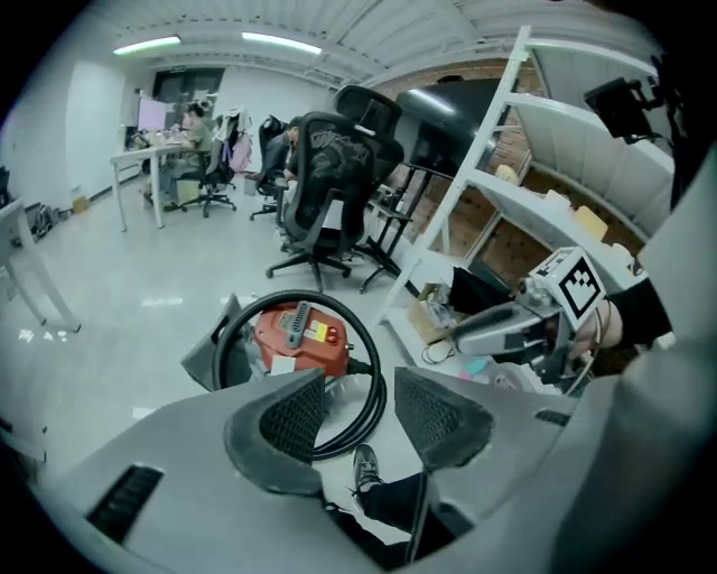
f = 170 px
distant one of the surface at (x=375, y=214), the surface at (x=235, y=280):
the surface at (x=375, y=214)
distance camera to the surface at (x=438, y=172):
0.94 m
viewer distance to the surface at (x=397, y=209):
1.29 m
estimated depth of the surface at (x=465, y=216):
1.20 m
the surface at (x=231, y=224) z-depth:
1.50 m
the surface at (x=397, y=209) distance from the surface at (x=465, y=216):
0.57 m
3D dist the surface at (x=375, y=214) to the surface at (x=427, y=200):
0.70 m
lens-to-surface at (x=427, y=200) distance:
1.51 m
